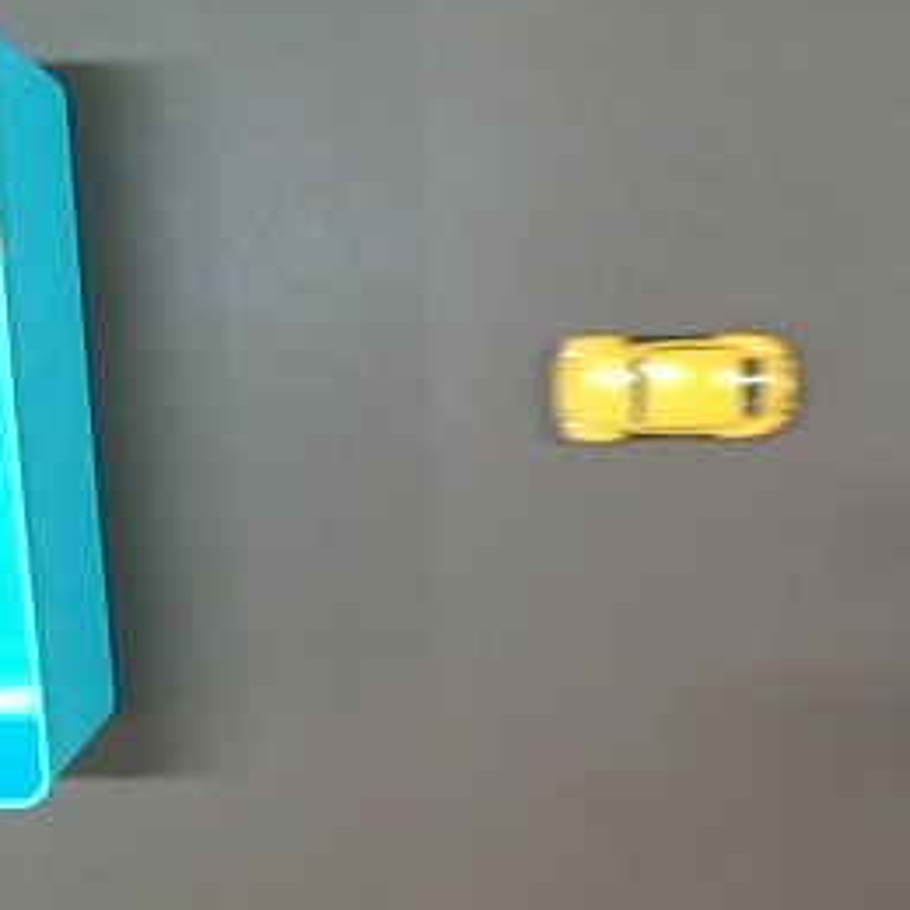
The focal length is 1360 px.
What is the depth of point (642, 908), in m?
0.672
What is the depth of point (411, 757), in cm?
66.1
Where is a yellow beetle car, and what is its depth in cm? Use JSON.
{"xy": [621, 383], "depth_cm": 60.9}
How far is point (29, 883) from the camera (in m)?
0.677
